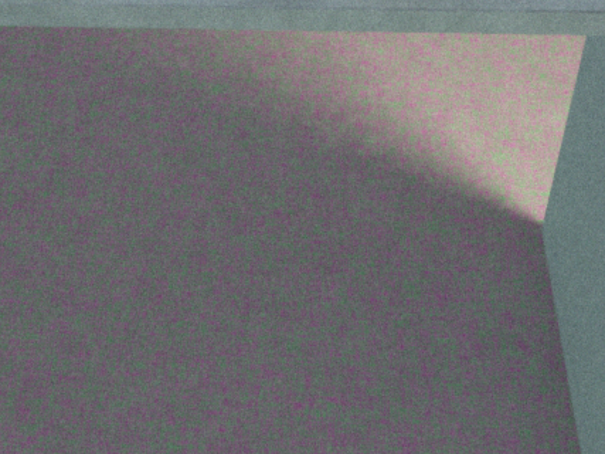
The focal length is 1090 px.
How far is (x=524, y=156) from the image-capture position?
2283 millimetres

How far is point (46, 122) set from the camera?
2.344m

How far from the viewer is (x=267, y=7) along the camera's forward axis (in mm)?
1070

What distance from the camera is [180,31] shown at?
2.568m

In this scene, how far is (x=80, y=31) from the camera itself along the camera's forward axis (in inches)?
101.05
